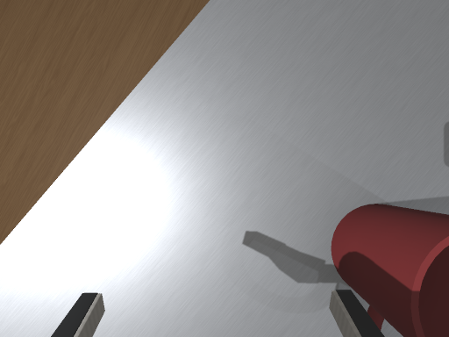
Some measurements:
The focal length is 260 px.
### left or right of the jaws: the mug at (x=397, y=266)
Right

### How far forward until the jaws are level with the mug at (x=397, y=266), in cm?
1.2 cm

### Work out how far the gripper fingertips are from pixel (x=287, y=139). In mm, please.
132 mm

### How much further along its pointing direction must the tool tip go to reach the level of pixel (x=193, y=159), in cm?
11.2 cm

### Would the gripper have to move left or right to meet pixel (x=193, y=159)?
Left

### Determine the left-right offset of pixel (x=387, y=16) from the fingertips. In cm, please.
13.2 cm to the right

